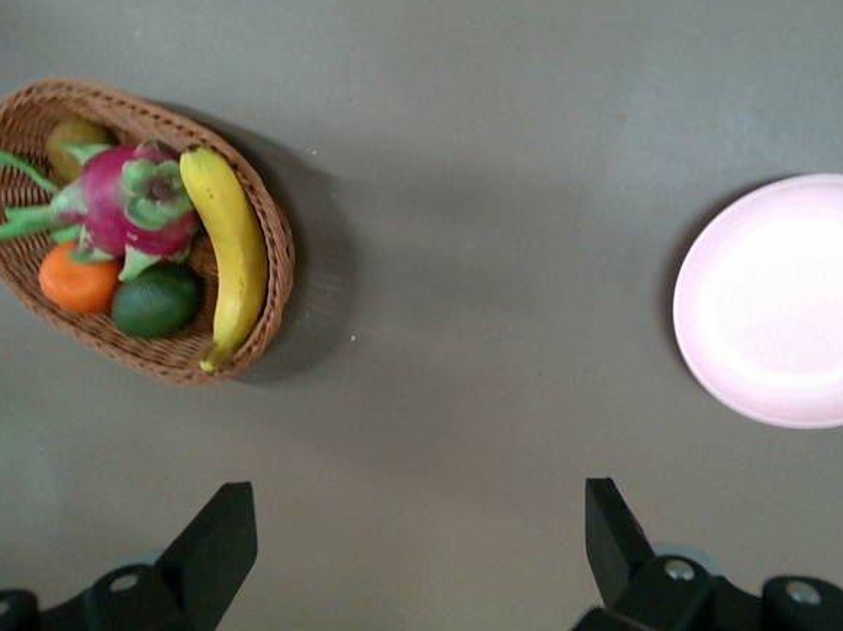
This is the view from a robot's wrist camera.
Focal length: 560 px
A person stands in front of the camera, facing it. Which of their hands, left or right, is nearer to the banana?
right
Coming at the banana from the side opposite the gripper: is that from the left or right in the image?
left
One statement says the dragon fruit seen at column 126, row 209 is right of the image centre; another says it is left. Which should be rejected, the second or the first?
the first
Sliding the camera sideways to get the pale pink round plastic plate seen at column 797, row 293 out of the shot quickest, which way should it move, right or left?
left
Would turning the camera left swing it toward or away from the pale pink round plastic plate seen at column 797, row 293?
away from
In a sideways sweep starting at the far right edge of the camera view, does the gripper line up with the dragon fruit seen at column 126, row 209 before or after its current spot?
after
